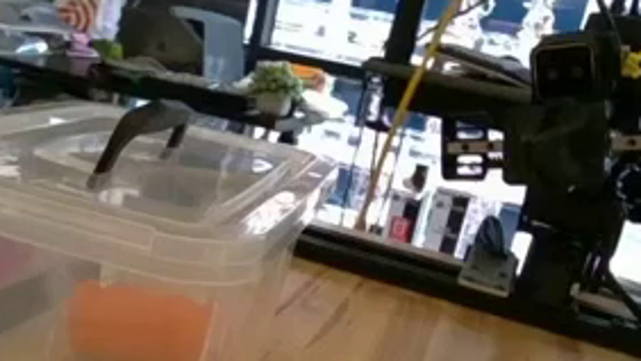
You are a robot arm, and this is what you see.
<question>Estimate depth: the point at (x=87, y=325).</question>
<answer>Its depth is about 302mm.</answer>
<question>Order the point at (x=330, y=348) and the point at (x=3, y=37) by distance to the camera: which is closest?</question>
<answer>The point at (x=330, y=348) is the nearer one.</answer>
<question>What depth would a depth sensor at the camera report for the point at (x=519, y=253)?</question>
<answer>Looks like 872mm.</answer>
<question>From the camera's viewpoint, is the point at (x=32, y=298) closer in than the point at (x=385, y=307)? Reply YES or NO.</question>
<answer>YES</answer>
<question>Has the point at (x=205, y=42) got more than 5000mm of space between it and the camera? Reply YES or NO.</question>
<answer>NO</answer>
<question>From the point at (x=205, y=42), how far is the point at (x=519, y=253)?</question>
<answer>I'd say 1641mm.</answer>
